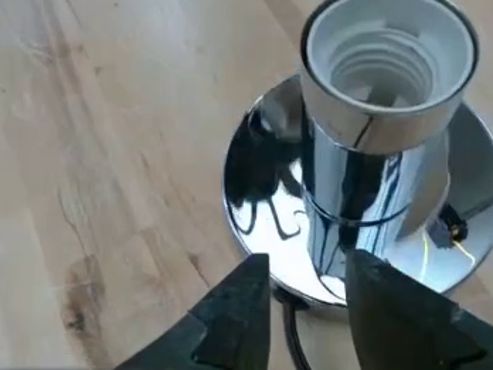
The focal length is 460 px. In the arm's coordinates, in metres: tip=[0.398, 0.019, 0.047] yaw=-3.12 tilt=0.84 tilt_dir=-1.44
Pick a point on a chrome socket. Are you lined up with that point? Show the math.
Chrome socket: at (387, 60)
Going straight down, the gripper lands at: (314, 327)
Offset right in the image ≈ 0.022 m
Offset up in the image ≈ 0.052 m
Image right, in the arm's axes = (cos(yaw), sin(yaw)) = (cos(-3.12), sin(-3.12)) = (-1.000, -0.022)
Image up, in the arm's axes = (-sin(yaw), cos(yaw)) = (0.022, -1.000)
Move = offset right × image right + offset up × image up = 0.022 × (-1.000, -0.022) + 0.052 × (0.022, -1.000) = (-0.021, -0.052) m
Goal = tip + move = (0.398, 0.019) + (-0.021, -0.052) = (0.377, -0.033) m
Length of the move = √((-0.021)² + (-0.052)²) = 0.056 m
Lined up (within 0.02 m)? 0.056 ≥ 0.02, so no
